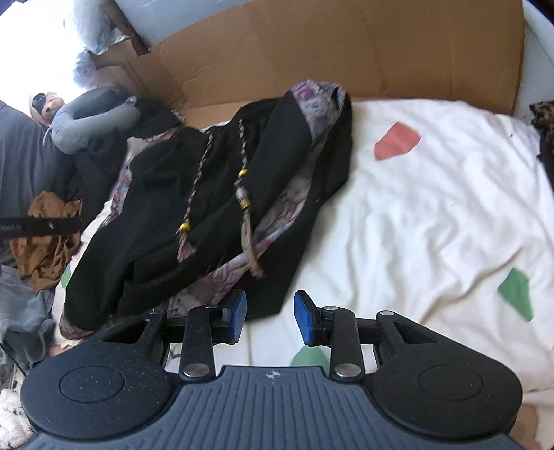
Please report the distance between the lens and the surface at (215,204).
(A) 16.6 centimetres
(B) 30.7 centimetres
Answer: B
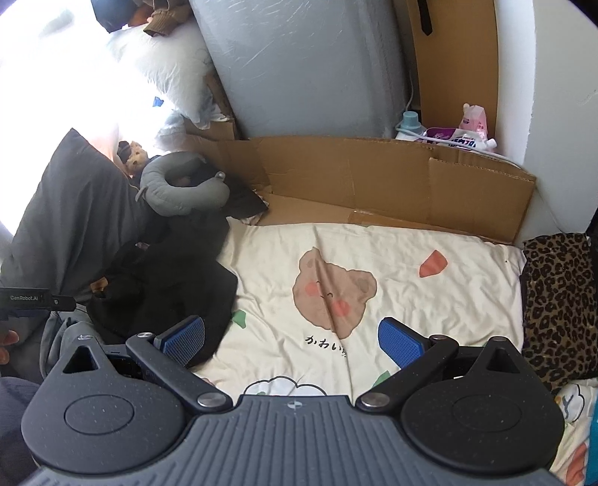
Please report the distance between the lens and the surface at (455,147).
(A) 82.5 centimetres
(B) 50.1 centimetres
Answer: B
